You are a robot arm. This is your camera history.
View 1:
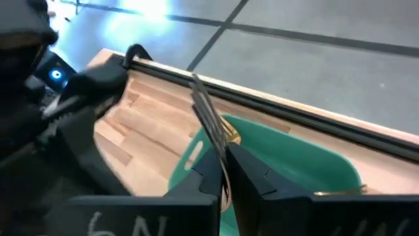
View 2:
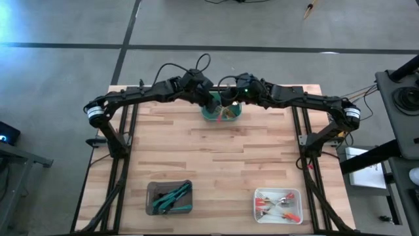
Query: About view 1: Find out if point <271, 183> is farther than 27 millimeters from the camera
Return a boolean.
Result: true
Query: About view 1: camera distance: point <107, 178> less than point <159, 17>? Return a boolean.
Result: true
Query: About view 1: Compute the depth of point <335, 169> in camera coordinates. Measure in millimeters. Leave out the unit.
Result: 259
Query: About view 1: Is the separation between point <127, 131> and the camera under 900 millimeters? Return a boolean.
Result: true
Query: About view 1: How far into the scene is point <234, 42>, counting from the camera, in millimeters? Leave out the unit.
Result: 1759
